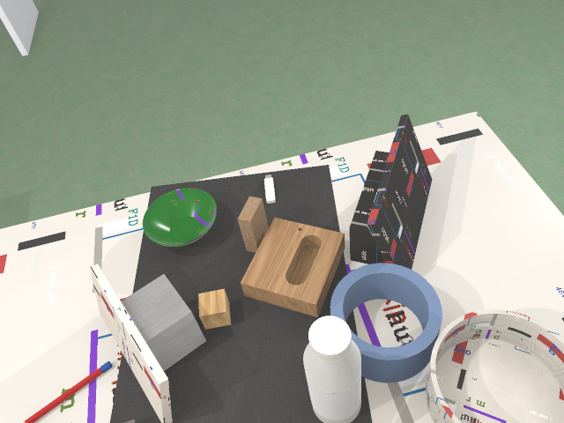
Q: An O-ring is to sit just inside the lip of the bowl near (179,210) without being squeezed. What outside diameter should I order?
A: 8.6 cm
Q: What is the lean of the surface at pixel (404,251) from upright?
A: 21 degrees
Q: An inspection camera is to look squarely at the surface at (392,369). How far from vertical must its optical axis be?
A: 90 degrees
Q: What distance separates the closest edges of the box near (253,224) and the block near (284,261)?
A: 0.7 cm
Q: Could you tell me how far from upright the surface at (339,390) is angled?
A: 1 degree
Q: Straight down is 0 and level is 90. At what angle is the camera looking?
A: 42 degrees
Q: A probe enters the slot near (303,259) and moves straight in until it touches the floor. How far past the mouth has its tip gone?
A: 2.3 cm
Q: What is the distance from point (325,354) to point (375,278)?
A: 15.3 cm
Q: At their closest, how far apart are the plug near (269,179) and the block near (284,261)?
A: 4.6 cm
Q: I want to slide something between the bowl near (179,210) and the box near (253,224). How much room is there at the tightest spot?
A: 4.0 cm
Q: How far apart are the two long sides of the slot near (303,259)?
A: 2.3 cm
